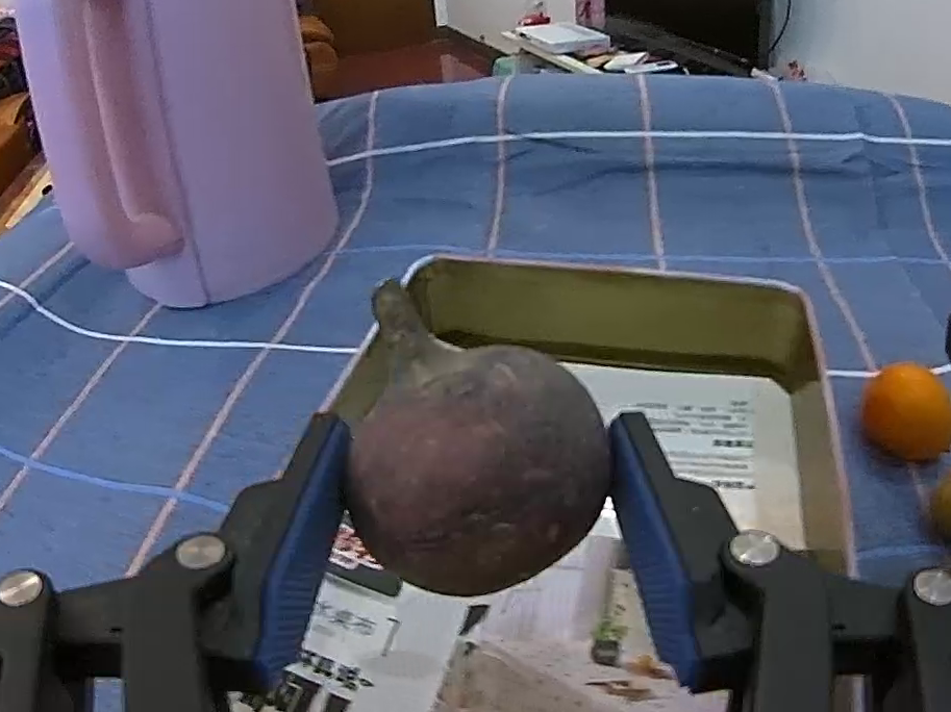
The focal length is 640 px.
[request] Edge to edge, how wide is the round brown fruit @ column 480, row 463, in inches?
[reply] It's about 1.7 inches across.
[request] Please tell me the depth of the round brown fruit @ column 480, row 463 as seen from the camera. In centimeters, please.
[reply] 9.3 centimeters, roughly.
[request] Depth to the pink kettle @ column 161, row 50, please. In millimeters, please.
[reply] 252 millimeters from the camera.
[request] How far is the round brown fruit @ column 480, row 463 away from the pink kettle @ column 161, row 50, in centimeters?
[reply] Straight line: 24.9 centimeters.
